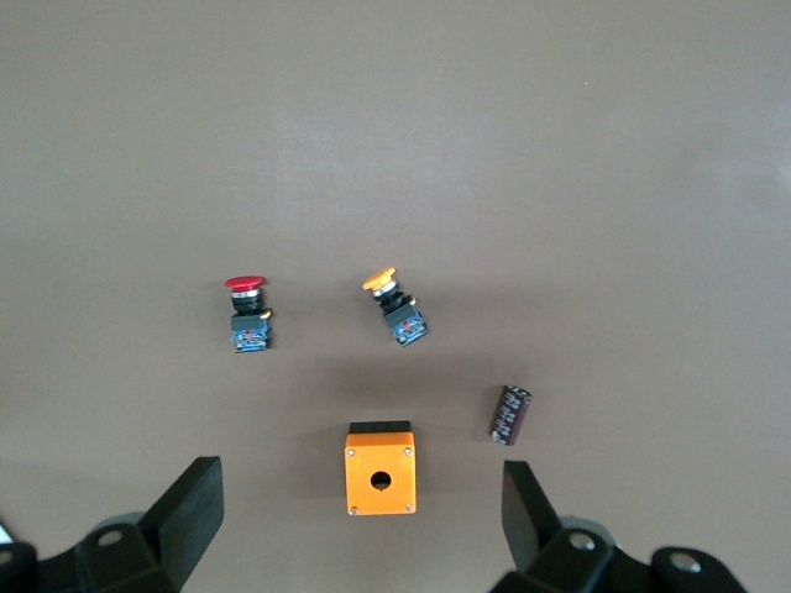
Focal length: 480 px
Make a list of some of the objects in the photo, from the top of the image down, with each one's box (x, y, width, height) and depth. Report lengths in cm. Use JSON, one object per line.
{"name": "black cylindrical capacitor", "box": [489, 385, 44, 61], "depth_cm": 52.8}
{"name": "yellow push button switch", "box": [345, 421, 72, 94], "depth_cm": 49.2}

